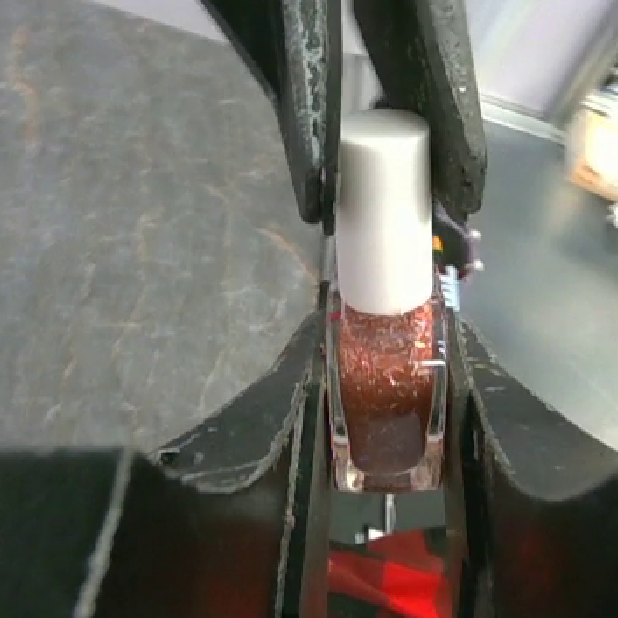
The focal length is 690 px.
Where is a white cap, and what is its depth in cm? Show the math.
Position in the image: (384, 196)
Edge pixels: (380, 109), (385, 314)
Span in the image = √((385 − 380)² + (314 − 109)²) = 205 px
Physical span ≈ 3.2 cm
Distance from the camera = focal length × physical span ÷ span in the image = 690 × 3.2 ÷ 205 = 10.8 cm
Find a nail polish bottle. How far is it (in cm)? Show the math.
Position in the image: (384, 351)
Edge pixels: (377, 109), (391, 490)
Span in the image = √((391 − 377)² + (490 − 109)²) = 381 px
Physical span ≈ 6.3 cm
Distance from the camera = focal length × physical span ÷ span in the image = 690 × 6.3 ÷ 381 = 11.4 cm
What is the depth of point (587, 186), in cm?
83.6
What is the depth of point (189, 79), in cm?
72.5
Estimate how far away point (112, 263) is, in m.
0.54
